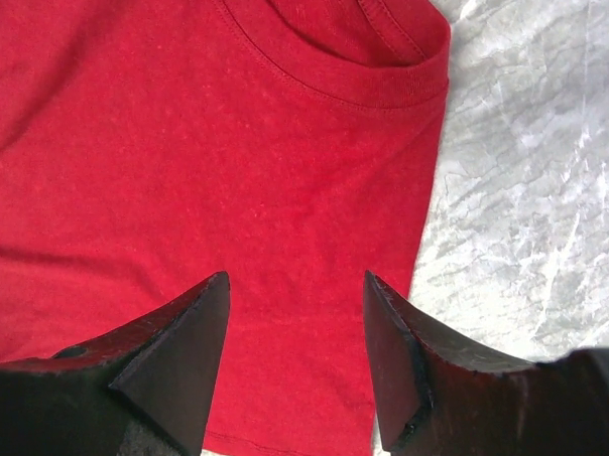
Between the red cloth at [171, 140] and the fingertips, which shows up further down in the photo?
In the photo, the fingertips appear further down.
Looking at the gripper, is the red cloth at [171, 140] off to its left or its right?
Going by the photo, left.
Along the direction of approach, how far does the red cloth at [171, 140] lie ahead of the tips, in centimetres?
Approx. 11.8 cm.
